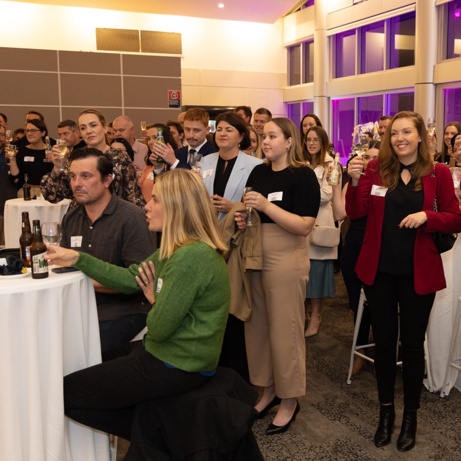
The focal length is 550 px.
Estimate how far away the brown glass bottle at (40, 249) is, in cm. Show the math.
Endpoints: (35, 219), (40, 278)
Real span ≈ 23.6 cm
Span in pixels = √((40 − 35)² + (278 − 219)²) = 59 px
Distance = focal length × real span / span in pixels = 550 × 23.6 / 59 = 220.0 cm
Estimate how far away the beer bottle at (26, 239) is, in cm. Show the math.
Endpoints: (28, 212), (24, 265)
Real span ≈ 23.6 cm
Span in pixels = √((28 − 24)² + (265 − 212)²) = 53 px
Distance = focal length × real span / span in pixels = 550 × 23.6 / 53 = 244.9 cm
